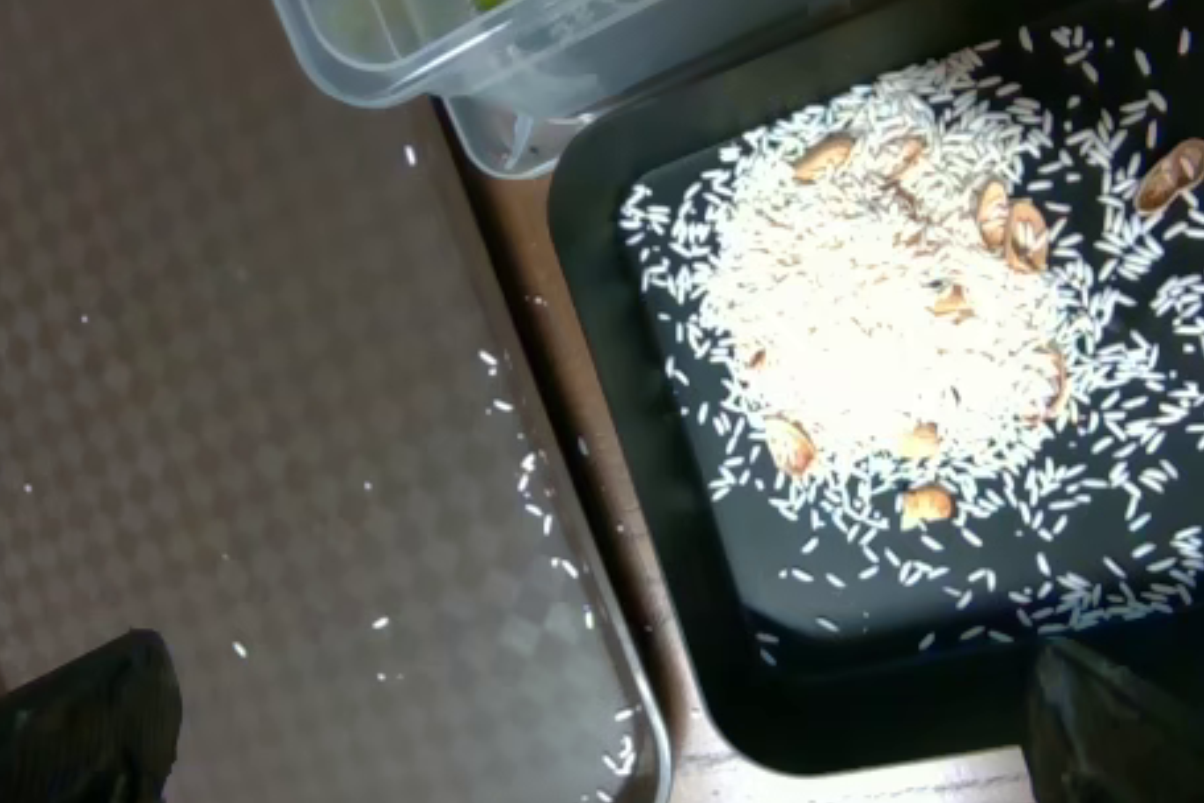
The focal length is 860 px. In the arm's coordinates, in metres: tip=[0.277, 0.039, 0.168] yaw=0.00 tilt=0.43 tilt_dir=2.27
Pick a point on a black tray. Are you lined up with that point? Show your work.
Black tray: pixel (856, 703)
Going straight down, the gripper lands at: (757, 457)
Error right in the image ~ 0.032 m
Error up in the image ~ -0.073 m
Image right, in the arm's axes = (cos(yaw), sin(yaw)) = (cos(0.00), sin(0.00)) = (1.000, 0.000)
Image up, in the arm's axes = (-sin(yaw), cos(yaw)) = (0.000, 1.000)
Move = error right * image right + error up * image up = 0.032 * (1.000, 0.000) + (-0.073) * (0.000, 1.000) = (0.032, -0.073) m
New position = tip + move = (0.277, 0.039) + (0.032, -0.073) = (0.309, -0.034) m
Length of the move = sqrt(0.032**2 + (-0.073)**2) = 0.080 m
Lined up (within 0.02 m)? 0.080 >= 0.02, so no
